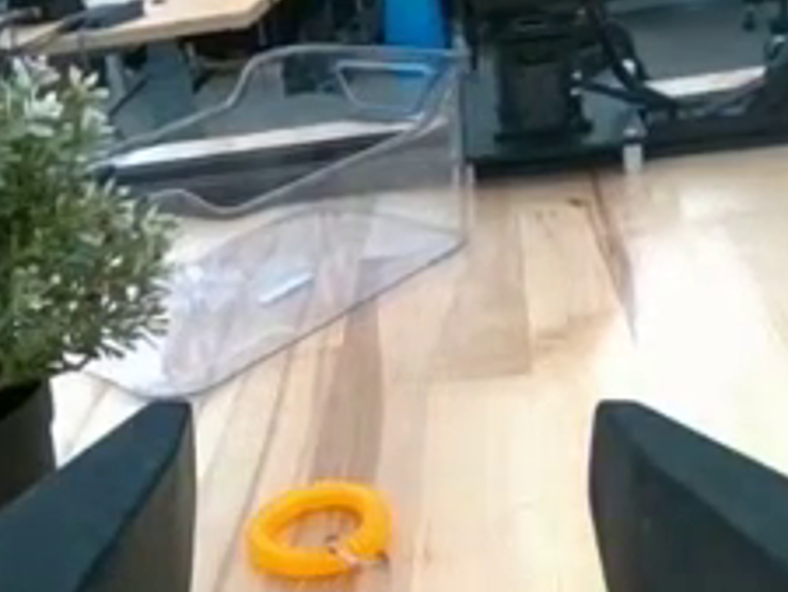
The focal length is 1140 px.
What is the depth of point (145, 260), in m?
0.393
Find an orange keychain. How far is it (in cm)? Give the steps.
Position in the image: (292, 562)
Edge pixels: (250, 528), (390, 528)
Size in the image = 390 − 250 = 140 px
True size ≈ 5.5 cm
Distance from the camera = focal length × true size / size in the image = 1140 × 5.5 / 140 = 44.8 cm
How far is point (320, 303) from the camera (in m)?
0.621
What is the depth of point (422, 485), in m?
0.456
